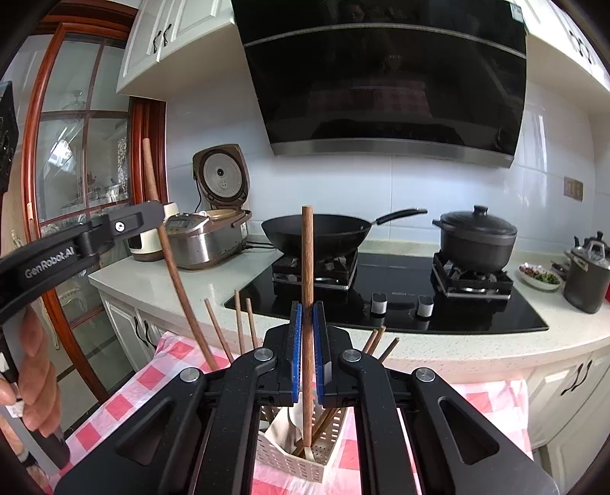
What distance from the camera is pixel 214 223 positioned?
74.4 cm

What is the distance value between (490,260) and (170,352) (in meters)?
0.82

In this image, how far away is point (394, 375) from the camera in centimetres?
7.1

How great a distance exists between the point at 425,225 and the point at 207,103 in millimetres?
1143

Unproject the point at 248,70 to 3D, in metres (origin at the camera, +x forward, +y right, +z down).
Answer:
(0.811, -0.265, -0.825)

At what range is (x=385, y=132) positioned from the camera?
661 millimetres

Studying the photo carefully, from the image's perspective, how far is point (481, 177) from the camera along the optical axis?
694 millimetres

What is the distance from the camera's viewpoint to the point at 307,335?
0.12m

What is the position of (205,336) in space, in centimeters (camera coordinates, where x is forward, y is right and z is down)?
(50.6, -24.4, 20.4)

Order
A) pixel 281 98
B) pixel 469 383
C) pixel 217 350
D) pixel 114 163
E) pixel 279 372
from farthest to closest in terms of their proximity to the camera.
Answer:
pixel 114 163 → pixel 281 98 → pixel 217 350 → pixel 469 383 → pixel 279 372

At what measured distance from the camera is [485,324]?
38.5 cm

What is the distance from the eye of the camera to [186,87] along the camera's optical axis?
90.8 cm

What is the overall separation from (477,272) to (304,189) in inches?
27.51

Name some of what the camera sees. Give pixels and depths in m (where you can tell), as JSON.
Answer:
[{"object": "pink-and-white checked cloth", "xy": [152, 376], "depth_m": 0.391}, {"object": "pale spoon", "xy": [295, 411]}, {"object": "steel rice cooker", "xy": [206, 239], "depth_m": 0.727}, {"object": "glossy black glass stove", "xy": [400, 304]}, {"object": "perforated basket", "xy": [293, 459]}, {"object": "lidded black pot", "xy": [476, 237], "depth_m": 0.444}]

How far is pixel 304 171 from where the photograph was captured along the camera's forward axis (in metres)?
0.91

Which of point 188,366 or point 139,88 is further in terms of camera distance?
point 139,88

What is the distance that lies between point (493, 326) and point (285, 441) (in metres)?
0.46

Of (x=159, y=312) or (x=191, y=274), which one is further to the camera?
(x=191, y=274)
